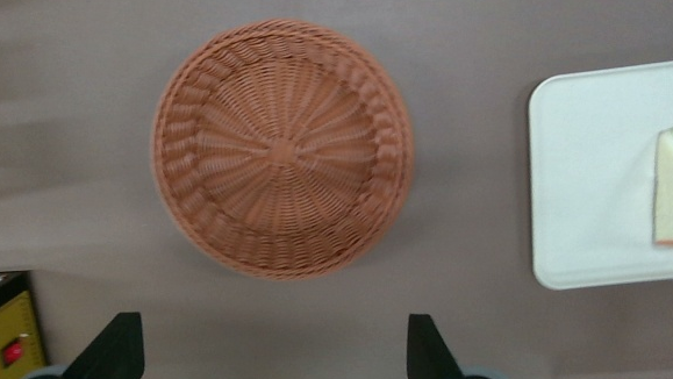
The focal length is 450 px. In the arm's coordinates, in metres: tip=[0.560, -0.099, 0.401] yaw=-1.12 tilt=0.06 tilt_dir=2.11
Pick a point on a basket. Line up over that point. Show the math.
Basket: pixel (283, 147)
Where the gripper would land: (319, 164)
Gap right in the picture ≈ -0.043 m
Gap up in the picture ≈ 0.021 m
Picture right, in the arm's axes = (cos(yaw), sin(yaw)) = (cos(-1.12), sin(-1.12)) = (0.436, -0.900)
Picture up, in the arm's axes = (-sin(yaw), cos(yaw)) = (0.900, 0.436)
Move = gap right · picture right + gap up · picture up = -0.043 · (0.436, -0.900) + 0.021 · (0.900, 0.436) = (0.000, 0.048) m
Target = tip + move = (0.560, -0.099) + (0.000, 0.048) = (0.560, -0.051) m
Length of the move = √(0.000² + 0.048²) = 0.048 m
Lined up before moving (within 0.02 m)? 0.048 ≥ 0.02, so no
